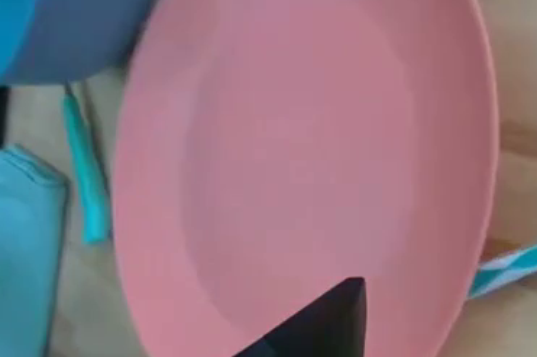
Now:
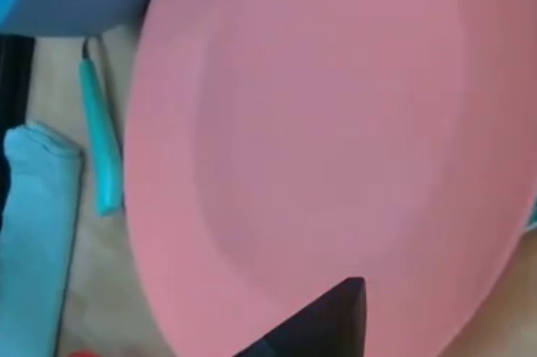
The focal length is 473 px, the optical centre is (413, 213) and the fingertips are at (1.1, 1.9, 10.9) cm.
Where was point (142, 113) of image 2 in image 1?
[129, 151]
